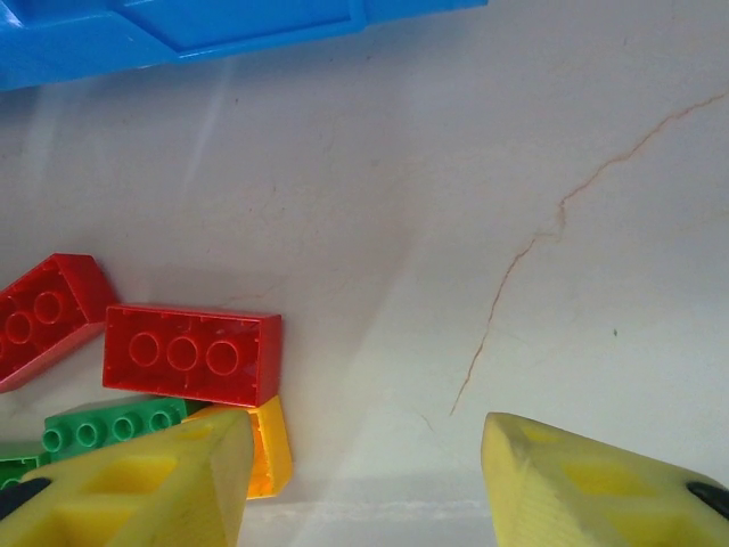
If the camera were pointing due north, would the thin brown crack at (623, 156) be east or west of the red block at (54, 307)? east
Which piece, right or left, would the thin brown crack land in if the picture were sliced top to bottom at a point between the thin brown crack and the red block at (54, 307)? right
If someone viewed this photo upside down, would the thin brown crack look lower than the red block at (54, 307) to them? yes
